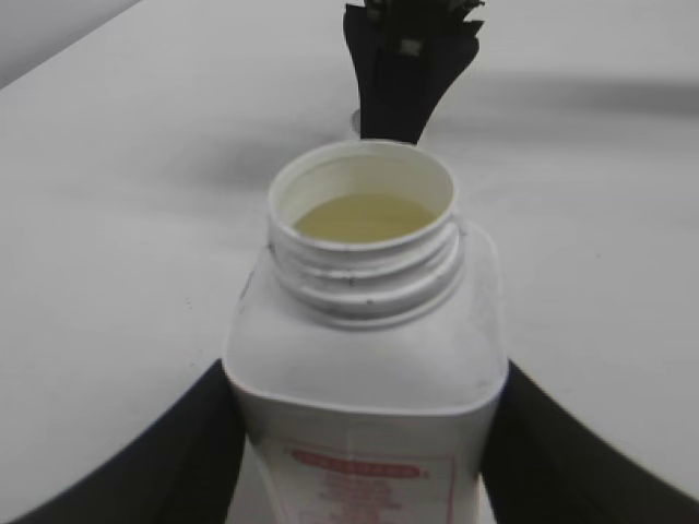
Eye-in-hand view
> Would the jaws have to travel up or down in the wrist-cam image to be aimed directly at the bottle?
up
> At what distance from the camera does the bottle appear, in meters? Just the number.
0.100
